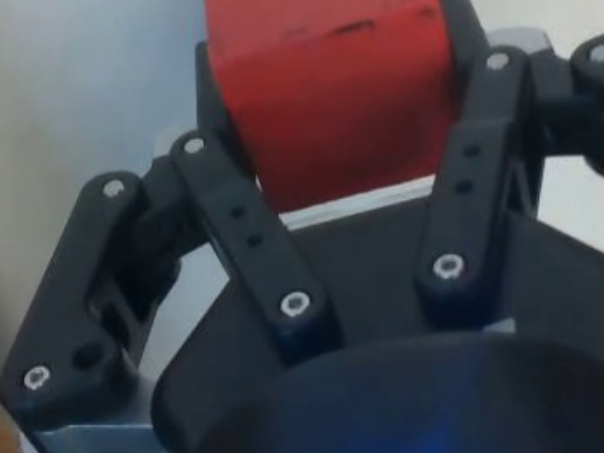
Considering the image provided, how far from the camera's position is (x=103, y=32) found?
1.014ft

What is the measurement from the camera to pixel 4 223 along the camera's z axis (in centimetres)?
36.1

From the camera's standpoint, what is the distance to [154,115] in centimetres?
33.3

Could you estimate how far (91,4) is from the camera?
0.990 ft

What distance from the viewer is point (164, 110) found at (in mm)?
332

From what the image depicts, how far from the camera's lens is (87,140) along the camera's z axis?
0.34 m

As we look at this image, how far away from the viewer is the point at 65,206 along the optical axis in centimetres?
35.8

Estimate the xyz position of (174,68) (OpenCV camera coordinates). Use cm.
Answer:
(-3.9, -4.8, 32.0)

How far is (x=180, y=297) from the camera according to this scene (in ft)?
1.30
